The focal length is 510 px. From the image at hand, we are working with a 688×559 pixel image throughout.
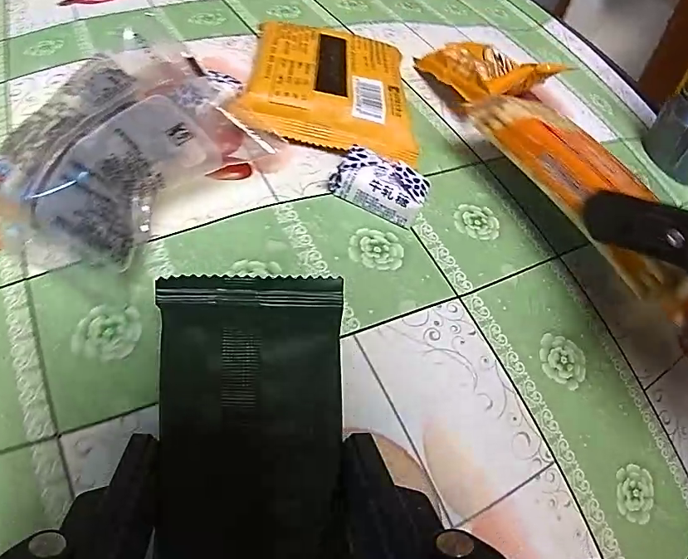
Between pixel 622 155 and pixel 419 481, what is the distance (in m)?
0.26

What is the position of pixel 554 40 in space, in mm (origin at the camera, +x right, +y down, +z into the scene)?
(185, -201, 374)

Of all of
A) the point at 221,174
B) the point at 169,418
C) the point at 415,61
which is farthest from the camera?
the point at 415,61

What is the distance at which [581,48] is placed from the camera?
364mm

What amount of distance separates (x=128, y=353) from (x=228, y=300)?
0.129 feet

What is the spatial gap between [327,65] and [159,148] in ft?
0.36

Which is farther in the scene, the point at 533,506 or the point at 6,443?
the point at 533,506

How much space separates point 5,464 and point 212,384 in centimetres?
6.6

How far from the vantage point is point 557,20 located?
38.2 cm

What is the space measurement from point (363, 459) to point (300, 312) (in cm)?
4.3

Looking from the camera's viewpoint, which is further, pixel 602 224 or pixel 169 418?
pixel 602 224

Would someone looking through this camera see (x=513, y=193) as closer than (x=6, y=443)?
No

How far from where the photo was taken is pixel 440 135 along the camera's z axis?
24.1 cm

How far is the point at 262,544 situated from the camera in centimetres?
10.2

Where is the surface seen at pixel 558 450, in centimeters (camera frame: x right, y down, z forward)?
(7.5, 5.5, 15.6)

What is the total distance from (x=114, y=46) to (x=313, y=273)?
0.18 meters

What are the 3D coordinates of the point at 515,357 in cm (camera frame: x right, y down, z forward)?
(6.2, 2.6, 17.4)

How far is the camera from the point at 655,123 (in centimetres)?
29.6

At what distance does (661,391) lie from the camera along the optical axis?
0.598 feet

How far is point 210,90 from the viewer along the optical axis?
178mm

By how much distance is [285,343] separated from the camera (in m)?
0.13

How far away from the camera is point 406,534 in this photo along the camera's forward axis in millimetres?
81

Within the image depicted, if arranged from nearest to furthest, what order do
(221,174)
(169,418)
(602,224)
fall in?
(169,418) < (602,224) < (221,174)
